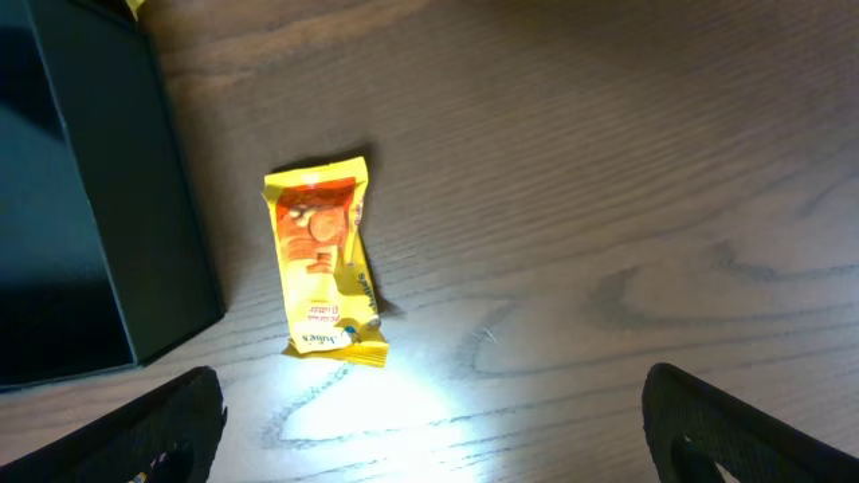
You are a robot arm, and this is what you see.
For the fingertips to be even with the yellow snack packet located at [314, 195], the arm must advance 164 mm.
The TCP must translate sideways to align with the yellow snack packet, by 64 mm left.
